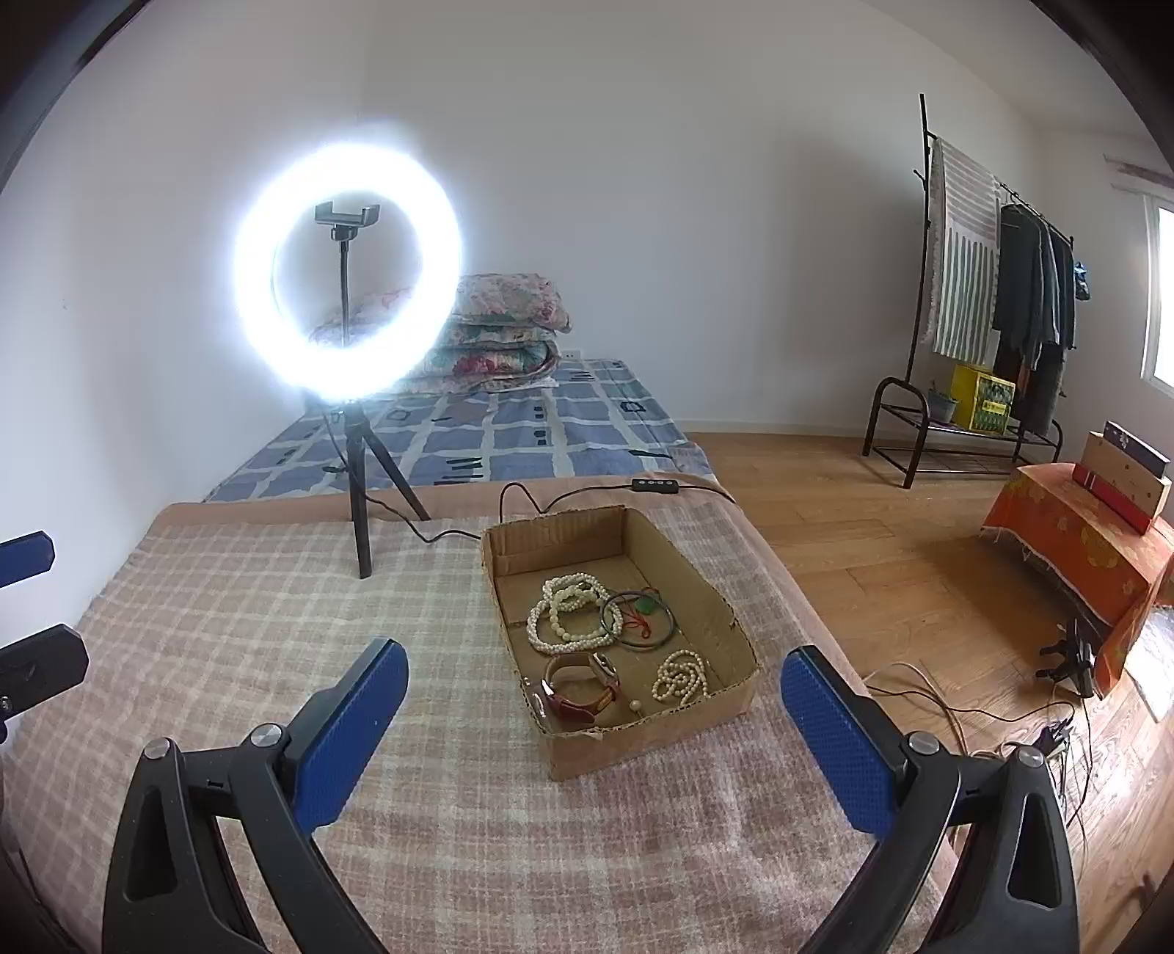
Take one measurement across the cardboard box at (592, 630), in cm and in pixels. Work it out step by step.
Real size ≈ 18.6 cm
Endpoints: (511, 659), (714, 589)
Apparent size = sqrt((714 - 511)^2 + (659 - 589)^2) = 215 px
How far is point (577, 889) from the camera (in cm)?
20.6
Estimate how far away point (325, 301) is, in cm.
117.9
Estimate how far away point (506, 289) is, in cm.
106.0
